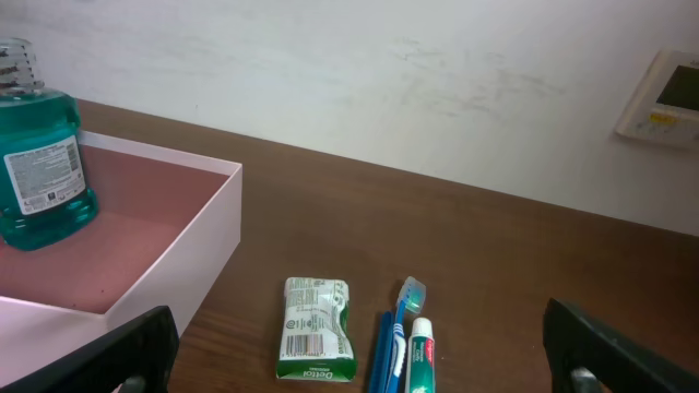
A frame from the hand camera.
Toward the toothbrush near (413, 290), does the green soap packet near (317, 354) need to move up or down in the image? Up.
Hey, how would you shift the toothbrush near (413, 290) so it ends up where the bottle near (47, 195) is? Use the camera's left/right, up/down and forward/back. Left 328 mm, up 92 mm and back 34 mm.
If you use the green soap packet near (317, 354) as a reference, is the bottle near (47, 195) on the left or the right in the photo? Left.
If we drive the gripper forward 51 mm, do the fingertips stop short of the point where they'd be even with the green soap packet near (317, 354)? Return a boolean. True
